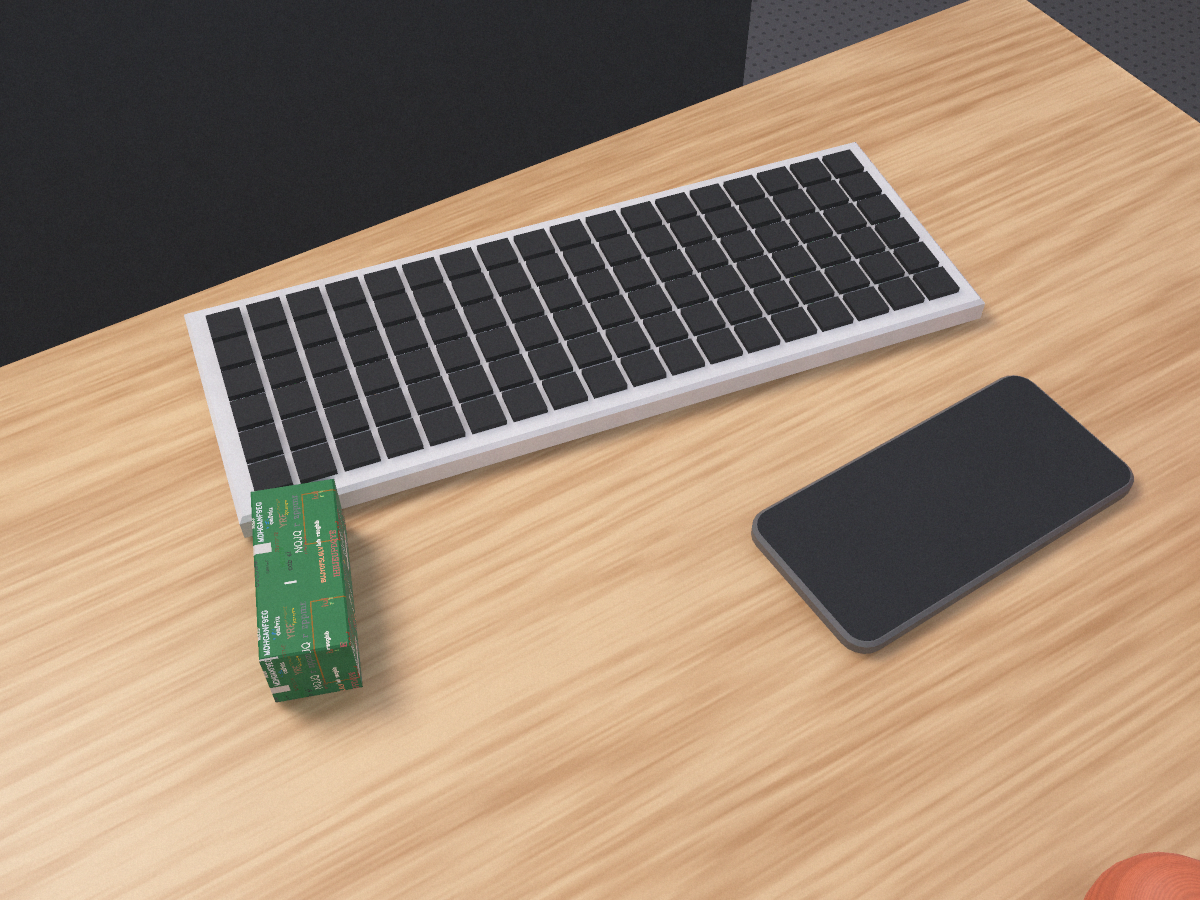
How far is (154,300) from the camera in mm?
973

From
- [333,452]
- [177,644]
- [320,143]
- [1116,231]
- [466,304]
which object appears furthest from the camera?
[320,143]

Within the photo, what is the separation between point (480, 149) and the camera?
1.041 meters

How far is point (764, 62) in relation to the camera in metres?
2.198

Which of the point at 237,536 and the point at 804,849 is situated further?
the point at 237,536

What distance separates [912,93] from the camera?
74.6 centimetres

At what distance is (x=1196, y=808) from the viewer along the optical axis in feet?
1.574

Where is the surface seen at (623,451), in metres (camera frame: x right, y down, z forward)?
(0.010, 0.001, 0.583)

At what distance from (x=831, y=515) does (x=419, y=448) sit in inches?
7.02

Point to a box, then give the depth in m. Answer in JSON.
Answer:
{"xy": [304, 591], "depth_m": 0.497}

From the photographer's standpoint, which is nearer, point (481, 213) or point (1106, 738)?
point (1106, 738)

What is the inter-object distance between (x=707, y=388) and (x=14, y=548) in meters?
0.306

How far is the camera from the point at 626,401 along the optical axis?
583 mm

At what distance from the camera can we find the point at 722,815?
18.80 inches

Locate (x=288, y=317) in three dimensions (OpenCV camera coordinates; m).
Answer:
(-0.146, -0.062, 0.615)

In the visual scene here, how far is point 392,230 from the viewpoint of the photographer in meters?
0.673

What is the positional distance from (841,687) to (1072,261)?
0.920 feet

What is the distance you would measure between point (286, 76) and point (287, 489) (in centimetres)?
47.1
